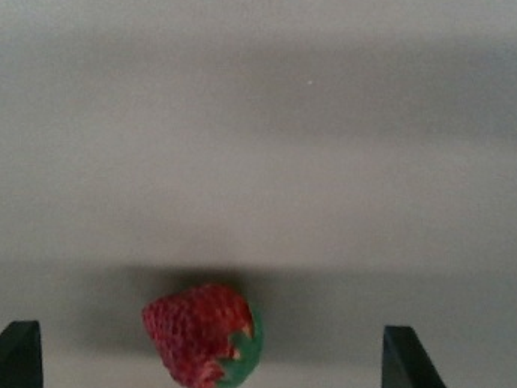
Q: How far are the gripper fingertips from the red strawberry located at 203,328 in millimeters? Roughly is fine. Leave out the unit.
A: 12
